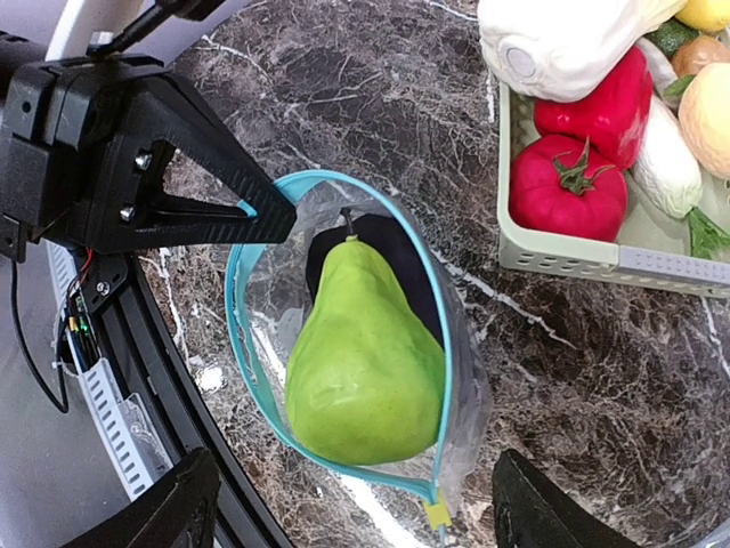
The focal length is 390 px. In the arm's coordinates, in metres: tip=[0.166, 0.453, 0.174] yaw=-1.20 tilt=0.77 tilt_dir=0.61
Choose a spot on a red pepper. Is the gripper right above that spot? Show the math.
Red pepper: pixel (611, 117)
Going straight down, the gripper lands at: (374, 457)
Error right in the picture ≈ 0.136 m
Error up in the picture ≈ 0.162 m
Picture right, in the arm's axes = (cos(yaw), sin(yaw)) = (cos(-1.20), sin(-1.20)) = (0.362, -0.932)
Picture up, in the arm's axes = (-sin(yaw), cos(yaw)) = (0.932, 0.362)
Move = error right * picture right + error up * picture up = 0.136 * (0.362, -0.932) + 0.162 * (0.932, 0.362) = (0.200, -0.068) m
Goal = tip + move = (0.166, 0.453) + (0.200, -0.068) = (0.366, 0.385) m
Length of the move = sqrt(0.200^2 + (-0.068)^2) = 0.211 m
Lined up (within 0.02 m)? 0.211 >= 0.02, so no
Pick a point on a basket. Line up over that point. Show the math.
Basket: pixel (647, 256)
Going straight down, the gripper lands at: (374, 457)
Error right in the picture ≈ 0.132 m
Error up in the picture ≈ 0.076 m
Picture right, in the arm's axes = (cos(yaw), sin(yaw)) = (cos(-1.20), sin(-1.20)) = (0.362, -0.932)
Picture up, in the arm's axes = (-sin(yaw), cos(yaw)) = (0.932, 0.362)
Move = error right * picture right + error up * picture up = 0.132 * (0.362, -0.932) + 0.076 * (0.932, 0.362) = (0.119, -0.096) m
Goal = tip + move = (0.166, 0.453) + (0.119, -0.096) = (0.285, 0.357) m
Length of the move = sqrt(0.119^2 + (-0.096)^2) = 0.153 m
Lined up before moving (within 0.02 m)? 0.153 >= 0.02, so no
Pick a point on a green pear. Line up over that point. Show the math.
Green pear: pixel (366, 371)
Going straight down, the gripper lands at: (374, 457)
Error right in the picture ≈ -0.001 m
Error up in the picture ≈ 0.028 m
Picture right, in the arm's axes = (cos(yaw), sin(yaw)) = (cos(-1.20), sin(-1.20)) = (0.362, -0.932)
Picture up, in the arm's axes = (-sin(yaw), cos(yaw)) = (0.932, 0.362)
Move = error right * picture right + error up * picture up = -0.001 * (0.362, -0.932) + 0.028 * (0.932, 0.362) = (0.026, 0.011) m
Goal = tip + move = (0.166, 0.453) + (0.026, 0.011) = (0.192, 0.464) m
Length of the move = sqrt(0.026^2 + 0.011^2) = 0.028 m
Lined up before moving (within 0.02 m)? 0.028 >= 0.02, so no
